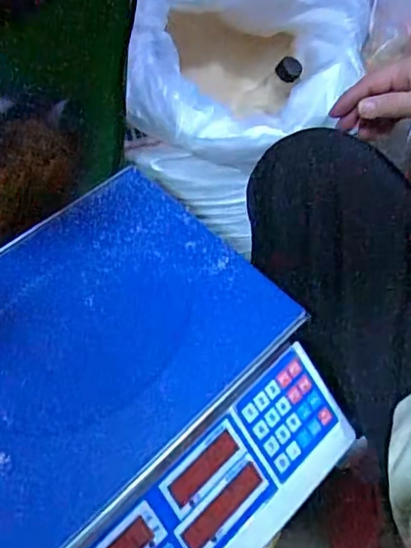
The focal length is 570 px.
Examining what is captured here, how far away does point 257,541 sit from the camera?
0.47 m

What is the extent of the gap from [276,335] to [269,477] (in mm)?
110

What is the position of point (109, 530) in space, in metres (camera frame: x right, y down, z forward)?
(-0.069, 0.177, 0.418)

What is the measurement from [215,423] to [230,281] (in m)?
0.12

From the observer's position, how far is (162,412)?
1.505 ft

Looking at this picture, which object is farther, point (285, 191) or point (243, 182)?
point (243, 182)

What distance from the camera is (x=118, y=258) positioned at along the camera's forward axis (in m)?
0.51

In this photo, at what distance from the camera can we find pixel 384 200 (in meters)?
0.54

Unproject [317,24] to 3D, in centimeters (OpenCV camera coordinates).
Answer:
(14.2, -32.0, 71.6)

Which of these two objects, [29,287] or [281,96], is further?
[281,96]

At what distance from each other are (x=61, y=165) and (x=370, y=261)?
12.05 inches

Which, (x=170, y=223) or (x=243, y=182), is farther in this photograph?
(x=243, y=182)

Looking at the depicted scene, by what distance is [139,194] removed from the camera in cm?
54.5

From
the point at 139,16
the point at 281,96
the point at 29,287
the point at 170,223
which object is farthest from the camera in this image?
the point at 281,96

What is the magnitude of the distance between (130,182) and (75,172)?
5.7 centimetres

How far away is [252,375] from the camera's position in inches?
18.85

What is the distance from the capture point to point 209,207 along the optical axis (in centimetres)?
69.9

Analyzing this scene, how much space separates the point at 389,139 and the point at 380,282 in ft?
0.44

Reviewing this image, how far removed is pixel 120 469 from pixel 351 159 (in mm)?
328

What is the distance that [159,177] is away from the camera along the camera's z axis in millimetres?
664

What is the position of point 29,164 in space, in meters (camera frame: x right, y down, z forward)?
(-0.161, -0.101, 0.500)

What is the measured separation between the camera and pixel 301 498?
49.8cm

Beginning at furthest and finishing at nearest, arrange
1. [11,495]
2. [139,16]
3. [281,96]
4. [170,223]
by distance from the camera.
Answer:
[281,96] > [139,16] > [170,223] > [11,495]
